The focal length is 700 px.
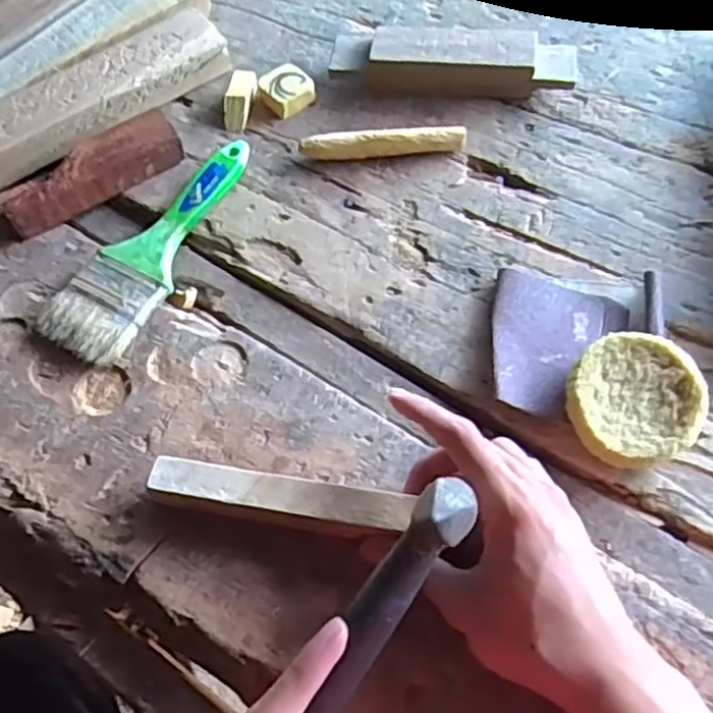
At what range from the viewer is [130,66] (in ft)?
1.768

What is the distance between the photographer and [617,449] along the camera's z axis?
0.383 m

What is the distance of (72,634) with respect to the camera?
38.3 centimetres

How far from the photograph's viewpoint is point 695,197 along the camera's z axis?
49.3 centimetres

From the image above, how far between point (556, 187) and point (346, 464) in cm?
25.8

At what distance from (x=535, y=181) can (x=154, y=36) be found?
1.055 feet

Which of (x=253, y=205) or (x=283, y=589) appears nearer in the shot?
(x=283, y=589)

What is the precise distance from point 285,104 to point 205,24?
10.2 centimetres

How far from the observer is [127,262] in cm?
46.7

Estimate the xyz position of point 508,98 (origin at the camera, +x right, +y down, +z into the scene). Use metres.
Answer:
(0.119, -0.202, 0.545)

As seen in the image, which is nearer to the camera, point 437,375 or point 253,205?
point 437,375

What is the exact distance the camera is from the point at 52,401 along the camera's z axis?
432 millimetres

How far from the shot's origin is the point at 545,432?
0.412 m

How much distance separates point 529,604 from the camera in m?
0.309

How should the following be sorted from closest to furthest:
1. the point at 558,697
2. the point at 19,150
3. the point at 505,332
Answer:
the point at 558,697
the point at 505,332
the point at 19,150

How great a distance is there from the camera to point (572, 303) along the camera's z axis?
45.1cm

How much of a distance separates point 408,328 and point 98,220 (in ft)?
0.810

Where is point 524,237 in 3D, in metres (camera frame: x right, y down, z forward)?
(0.117, -0.083, 0.487)

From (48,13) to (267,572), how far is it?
19.57 inches

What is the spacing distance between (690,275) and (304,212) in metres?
0.266

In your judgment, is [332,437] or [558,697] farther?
[332,437]

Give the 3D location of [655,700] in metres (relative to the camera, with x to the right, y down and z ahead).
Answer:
(0.125, 0.143, 0.291)

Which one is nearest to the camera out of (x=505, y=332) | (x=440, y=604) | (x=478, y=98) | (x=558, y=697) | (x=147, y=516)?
(x=558, y=697)
